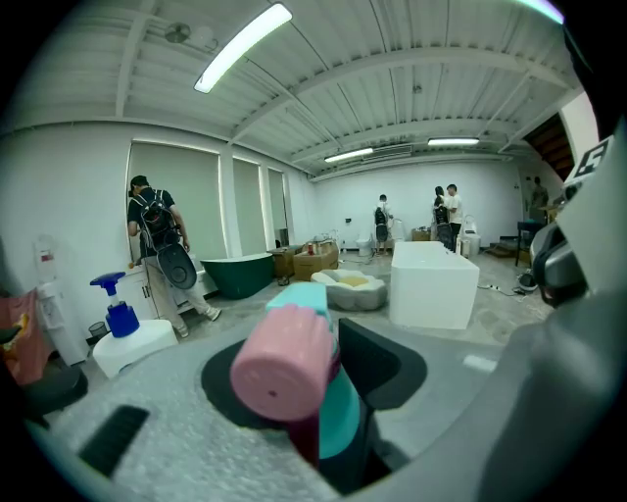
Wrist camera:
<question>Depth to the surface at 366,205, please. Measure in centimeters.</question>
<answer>426</answer>
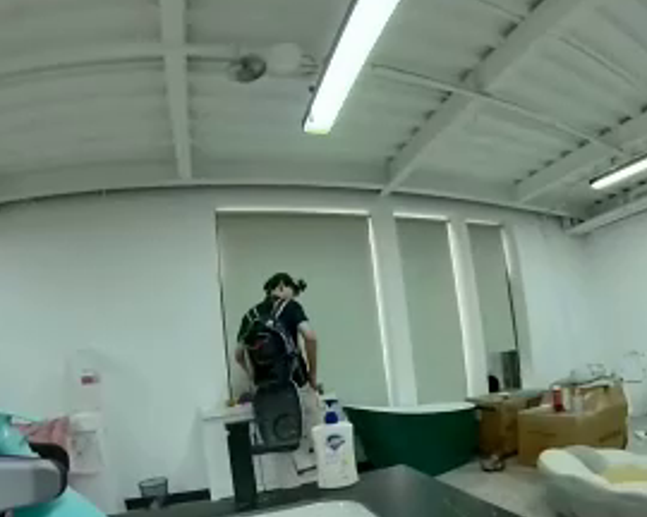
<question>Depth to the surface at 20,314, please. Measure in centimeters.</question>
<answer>250</answer>
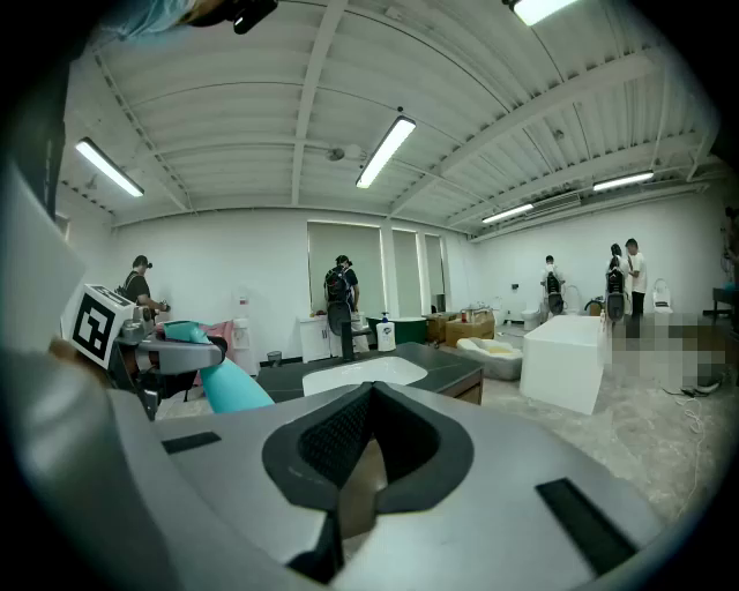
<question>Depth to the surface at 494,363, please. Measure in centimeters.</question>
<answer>161</answer>
